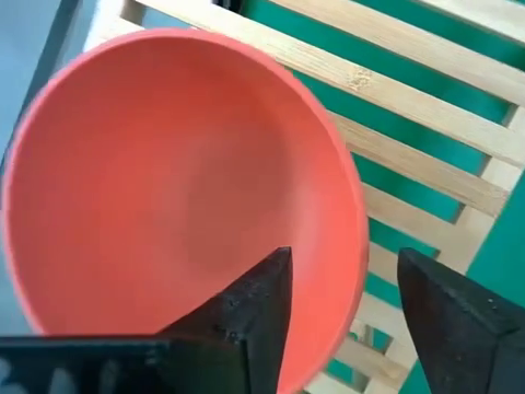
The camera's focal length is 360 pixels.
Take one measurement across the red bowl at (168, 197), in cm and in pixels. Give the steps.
Real size ≈ 13.6 cm
Edges: (10, 154), (367, 243)
Size in pixels = √((367 - 10)² + (243 - 154)²) = 368 px
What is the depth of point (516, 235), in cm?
33.0
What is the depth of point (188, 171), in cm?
17.7
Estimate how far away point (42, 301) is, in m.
0.14
